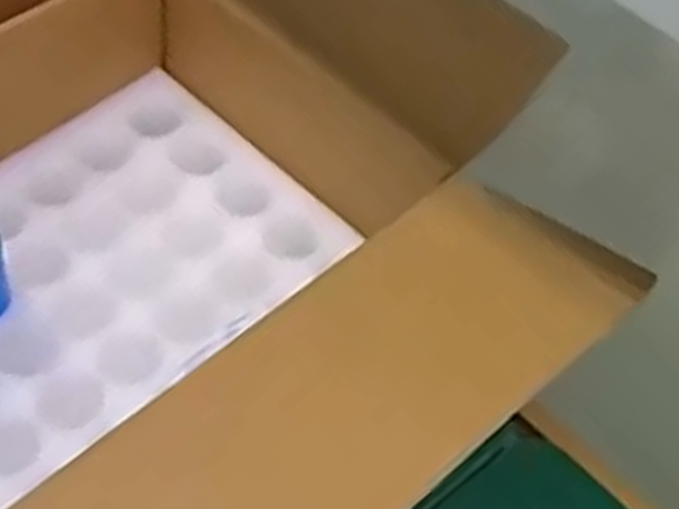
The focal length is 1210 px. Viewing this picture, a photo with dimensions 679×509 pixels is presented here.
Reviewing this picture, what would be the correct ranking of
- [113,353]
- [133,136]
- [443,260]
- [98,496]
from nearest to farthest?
[98,496] < [443,260] < [113,353] < [133,136]

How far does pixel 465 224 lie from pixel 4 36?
35.2 cm

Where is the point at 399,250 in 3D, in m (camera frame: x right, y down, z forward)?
(0.032, -0.003, 0.670)

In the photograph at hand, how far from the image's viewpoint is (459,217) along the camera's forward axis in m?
0.678

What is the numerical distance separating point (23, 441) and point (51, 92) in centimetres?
26.0

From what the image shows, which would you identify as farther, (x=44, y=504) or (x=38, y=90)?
(x=38, y=90)

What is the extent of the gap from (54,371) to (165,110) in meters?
0.238

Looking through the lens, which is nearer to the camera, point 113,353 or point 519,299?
point 519,299

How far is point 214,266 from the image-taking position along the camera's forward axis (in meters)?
0.831

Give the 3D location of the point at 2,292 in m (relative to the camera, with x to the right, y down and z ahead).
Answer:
(-0.220, 0.025, 0.781)

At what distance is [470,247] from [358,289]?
66 mm

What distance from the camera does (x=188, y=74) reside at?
953mm

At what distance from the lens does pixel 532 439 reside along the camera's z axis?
0.898 metres

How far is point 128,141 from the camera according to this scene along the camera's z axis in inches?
35.36

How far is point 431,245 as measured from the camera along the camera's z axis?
2.185ft

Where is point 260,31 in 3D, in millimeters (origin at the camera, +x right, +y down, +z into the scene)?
(-61, -171, 918)

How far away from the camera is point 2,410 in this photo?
0.751 meters

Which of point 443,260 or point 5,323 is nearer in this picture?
point 443,260

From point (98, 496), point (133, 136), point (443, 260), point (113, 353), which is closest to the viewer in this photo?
point (98, 496)

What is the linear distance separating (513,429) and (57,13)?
445 millimetres

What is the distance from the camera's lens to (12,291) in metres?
0.799

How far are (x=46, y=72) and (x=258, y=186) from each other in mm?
173

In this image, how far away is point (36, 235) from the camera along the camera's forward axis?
0.839m
